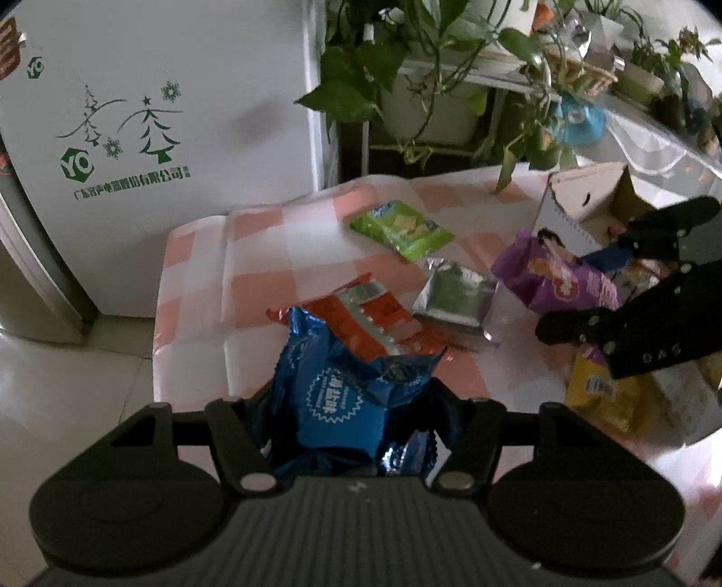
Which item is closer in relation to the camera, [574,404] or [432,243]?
[574,404]

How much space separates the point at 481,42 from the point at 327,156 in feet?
0.835

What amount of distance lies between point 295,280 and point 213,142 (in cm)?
18.4

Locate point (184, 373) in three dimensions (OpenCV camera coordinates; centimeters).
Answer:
(-13.0, 5.2, 22.5)

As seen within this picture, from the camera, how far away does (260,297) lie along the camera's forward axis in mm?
268

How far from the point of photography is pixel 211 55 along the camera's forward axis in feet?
0.758

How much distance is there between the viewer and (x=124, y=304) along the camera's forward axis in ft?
1.675

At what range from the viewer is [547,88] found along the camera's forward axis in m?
0.287

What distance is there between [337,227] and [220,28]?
0.234m

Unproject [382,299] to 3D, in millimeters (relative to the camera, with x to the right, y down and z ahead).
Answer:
(17, -3, 239)

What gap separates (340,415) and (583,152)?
0.555 m

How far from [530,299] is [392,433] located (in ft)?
0.383

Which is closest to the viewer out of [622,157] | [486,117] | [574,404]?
[574,404]

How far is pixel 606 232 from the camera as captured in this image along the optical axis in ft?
1.057

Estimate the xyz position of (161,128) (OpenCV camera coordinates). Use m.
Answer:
(-0.212, -0.189, 0.283)

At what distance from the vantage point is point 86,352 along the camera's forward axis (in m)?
0.503

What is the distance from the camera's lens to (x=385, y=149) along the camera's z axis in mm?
586

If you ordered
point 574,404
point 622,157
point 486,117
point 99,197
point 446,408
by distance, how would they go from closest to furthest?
point 446,408
point 574,404
point 99,197
point 622,157
point 486,117

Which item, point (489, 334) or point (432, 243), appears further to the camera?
point (432, 243)

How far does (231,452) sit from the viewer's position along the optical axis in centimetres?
6.9

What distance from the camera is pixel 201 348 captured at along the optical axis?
0.239 m

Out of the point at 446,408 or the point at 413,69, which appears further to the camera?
the point at 413,69

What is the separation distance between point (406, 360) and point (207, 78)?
0.315 meters
